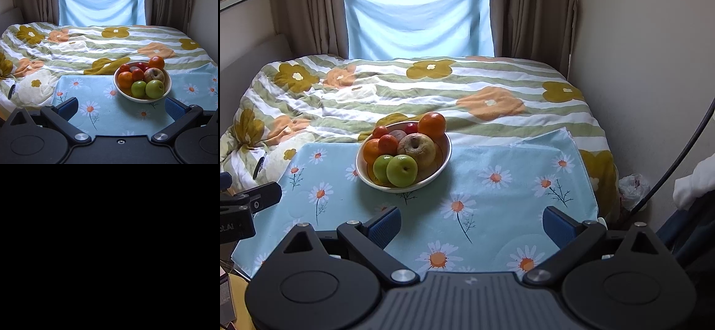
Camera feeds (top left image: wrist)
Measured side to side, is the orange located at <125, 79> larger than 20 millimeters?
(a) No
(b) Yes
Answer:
b
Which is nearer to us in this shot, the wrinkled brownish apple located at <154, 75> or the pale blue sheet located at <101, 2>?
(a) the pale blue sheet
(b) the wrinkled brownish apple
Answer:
b
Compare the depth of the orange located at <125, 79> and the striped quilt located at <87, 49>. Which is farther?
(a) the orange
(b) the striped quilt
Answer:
b
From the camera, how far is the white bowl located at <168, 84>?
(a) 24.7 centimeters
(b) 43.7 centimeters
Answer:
b
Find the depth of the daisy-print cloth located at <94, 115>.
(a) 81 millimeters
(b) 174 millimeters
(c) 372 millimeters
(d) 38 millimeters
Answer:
c
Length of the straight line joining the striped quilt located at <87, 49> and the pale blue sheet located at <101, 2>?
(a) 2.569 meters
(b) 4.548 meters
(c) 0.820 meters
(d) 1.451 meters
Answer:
c
